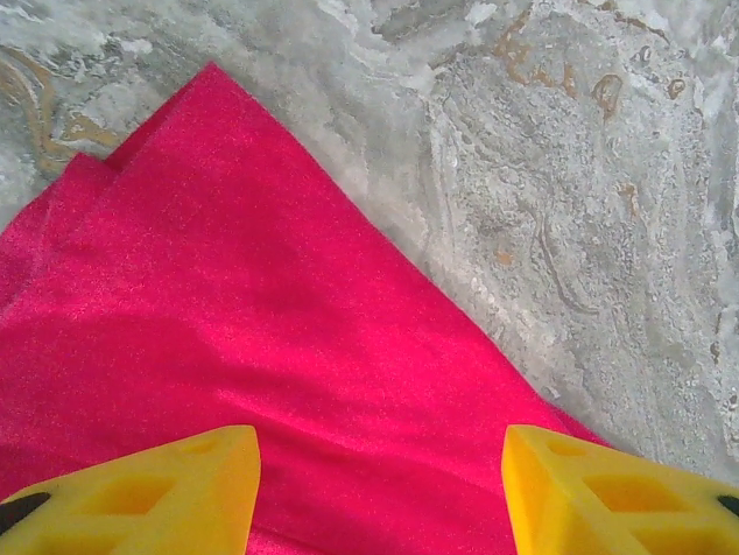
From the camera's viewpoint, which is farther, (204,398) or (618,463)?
(204,398)

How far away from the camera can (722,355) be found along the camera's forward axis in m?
0.220

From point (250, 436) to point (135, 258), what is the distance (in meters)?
0.073

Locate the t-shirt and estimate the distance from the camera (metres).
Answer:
(229, 349), 0.146 metres

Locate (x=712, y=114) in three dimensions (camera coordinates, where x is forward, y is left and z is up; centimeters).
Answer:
(19.1, -14.6, 6.9)

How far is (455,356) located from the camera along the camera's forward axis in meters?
0.168

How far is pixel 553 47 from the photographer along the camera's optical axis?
16.5 cm

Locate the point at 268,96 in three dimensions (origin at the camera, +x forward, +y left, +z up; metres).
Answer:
(0.141, 0.031, 0.056)

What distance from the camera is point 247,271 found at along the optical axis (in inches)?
5.66

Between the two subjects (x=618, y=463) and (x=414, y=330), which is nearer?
(x=618, y=463)

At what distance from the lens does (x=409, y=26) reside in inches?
5.86

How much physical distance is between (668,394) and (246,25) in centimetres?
23.6

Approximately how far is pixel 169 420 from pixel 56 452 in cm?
3.3

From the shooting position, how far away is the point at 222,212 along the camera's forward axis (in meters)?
0.139

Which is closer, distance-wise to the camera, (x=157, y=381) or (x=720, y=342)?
(x=157, y=381)

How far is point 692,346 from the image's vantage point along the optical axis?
21.3 cm

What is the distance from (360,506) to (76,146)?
0.505ft

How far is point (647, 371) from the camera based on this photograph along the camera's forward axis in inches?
8.19
